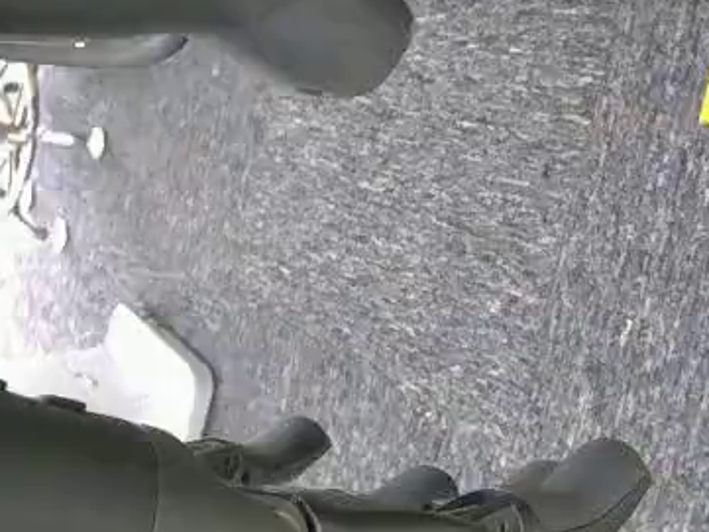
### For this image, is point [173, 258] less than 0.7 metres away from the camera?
No

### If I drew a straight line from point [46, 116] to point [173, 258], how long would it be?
0.58 metres

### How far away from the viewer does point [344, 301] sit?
1.03 metres

